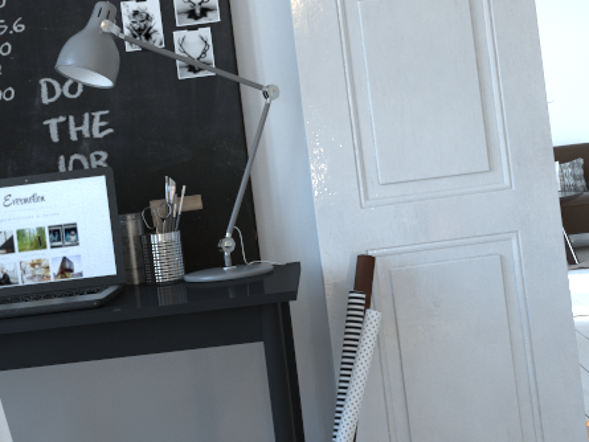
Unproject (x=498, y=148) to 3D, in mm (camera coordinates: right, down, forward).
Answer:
(550, -196, 3176)

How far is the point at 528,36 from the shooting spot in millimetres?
3167

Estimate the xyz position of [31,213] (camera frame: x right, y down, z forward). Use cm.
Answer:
(-66, -2, 291)

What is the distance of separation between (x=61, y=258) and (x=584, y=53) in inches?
316

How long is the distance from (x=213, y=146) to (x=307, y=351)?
2.07 ft

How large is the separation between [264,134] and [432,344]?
29.0 inches

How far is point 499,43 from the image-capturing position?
3.16 meters

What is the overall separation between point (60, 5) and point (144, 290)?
34.5 inches

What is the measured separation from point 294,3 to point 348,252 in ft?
2.21

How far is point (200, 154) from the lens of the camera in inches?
127

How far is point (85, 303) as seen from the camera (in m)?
2.61

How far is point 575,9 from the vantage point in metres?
10.2

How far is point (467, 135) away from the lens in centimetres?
315

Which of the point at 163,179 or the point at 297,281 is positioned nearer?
the point at 297,281

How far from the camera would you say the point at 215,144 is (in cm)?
322

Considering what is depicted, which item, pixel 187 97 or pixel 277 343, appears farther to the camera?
pixel 187 97

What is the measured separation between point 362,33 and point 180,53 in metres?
0.51

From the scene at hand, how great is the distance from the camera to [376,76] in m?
3.11

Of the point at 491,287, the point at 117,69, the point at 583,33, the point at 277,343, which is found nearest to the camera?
the point at 277,343

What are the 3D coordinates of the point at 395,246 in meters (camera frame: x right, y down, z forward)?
(0.27, 0.07, 3.14)

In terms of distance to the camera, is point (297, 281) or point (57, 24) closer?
point (297, 281)

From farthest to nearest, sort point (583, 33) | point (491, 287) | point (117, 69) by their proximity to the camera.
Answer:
point (583, 33) > point (491, 287) > point (117, 69)

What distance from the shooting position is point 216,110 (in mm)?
3214
